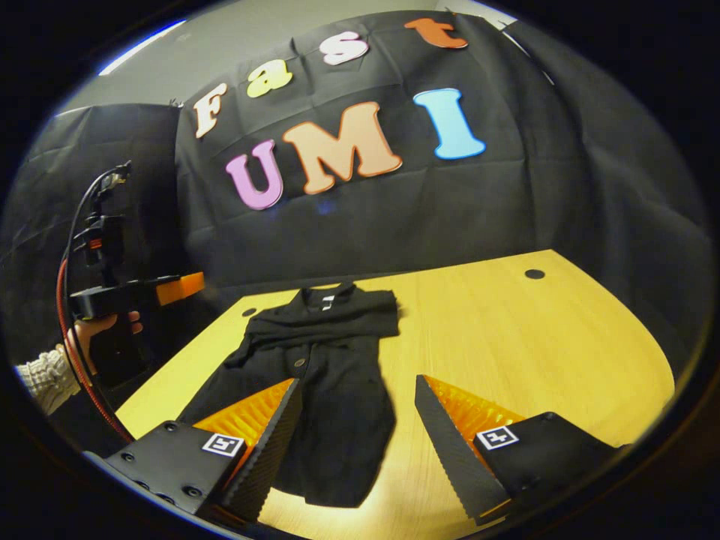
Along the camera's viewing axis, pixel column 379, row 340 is 16.7 inches out.
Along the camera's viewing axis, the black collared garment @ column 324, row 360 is 15.0 inches out.
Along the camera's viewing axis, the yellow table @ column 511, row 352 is 11.6 inches out.
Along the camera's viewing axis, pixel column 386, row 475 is 6.5 inches out.
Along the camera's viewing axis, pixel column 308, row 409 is 11.1 inches out.
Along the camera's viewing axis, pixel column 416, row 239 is 30.5 inches out.
